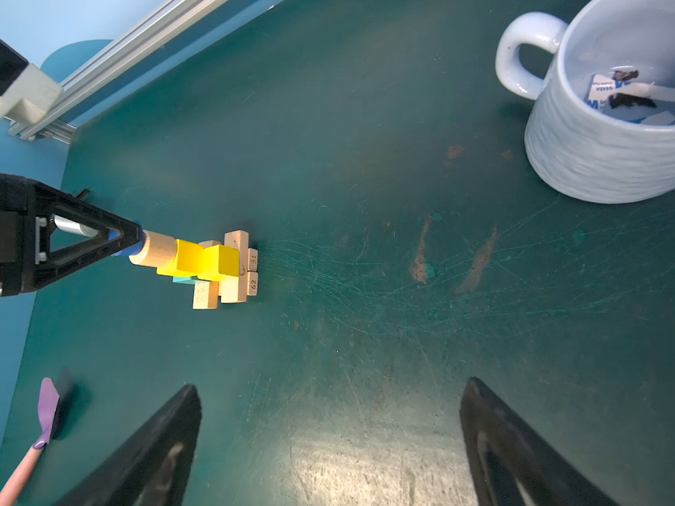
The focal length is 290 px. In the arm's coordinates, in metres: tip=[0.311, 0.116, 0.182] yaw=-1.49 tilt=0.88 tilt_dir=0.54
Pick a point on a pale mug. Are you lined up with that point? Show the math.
Pale mug: pixel (608, 160)
Going straight down, the gripper lands at: (417, 352)
Gap right in the picture ≈ 0.126 m
Gap up in the picture ≈ 0.103 m
Picture right, in the arm's axes = (cos(yaw), sin(yaw)) = (cos(-1.49), sin(-1.49)) = (0.081, -0.997)
Picture up, in the arm's axes = (-sin(yaw), cos(yaw)) = (0.997, 0.081)
Move = gap right * picture right + gap up * picture up = 0.126 * (0.081, -0.997) + 0.103 * (0.997, 0.081) = (0.113, -0.117) m
Target = tip + move = (0.311, 0.116) + (0.113, -0.117) = (0.424, -0.001) m
Length of the move = sqrt(0.113^2 + (-0.117)^2) = 0.163 m
Lined up (within 0.02 m)? 0.163 >= 0.02, so no
